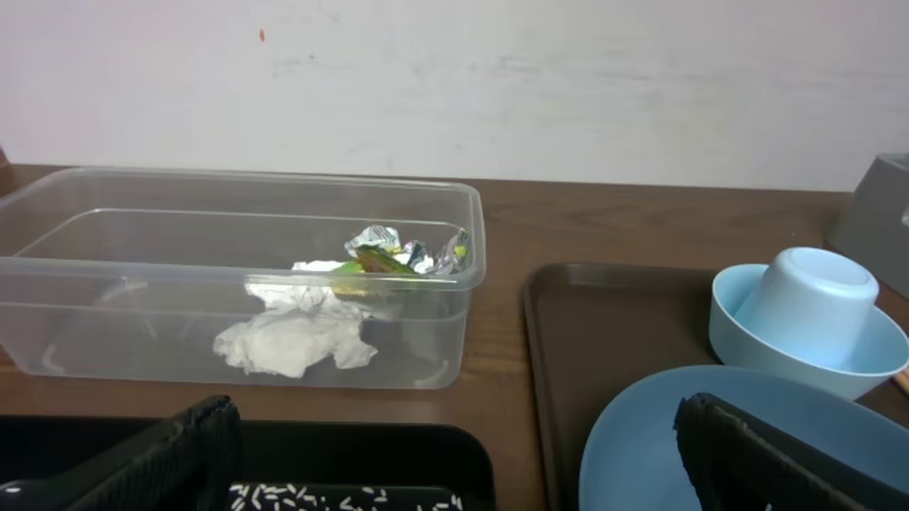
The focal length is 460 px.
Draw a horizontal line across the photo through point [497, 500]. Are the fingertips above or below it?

above

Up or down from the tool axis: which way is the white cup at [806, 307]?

down

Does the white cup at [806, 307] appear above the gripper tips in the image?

yes

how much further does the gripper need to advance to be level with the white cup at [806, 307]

17.1 cm

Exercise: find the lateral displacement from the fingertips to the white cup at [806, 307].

21.7 cm right

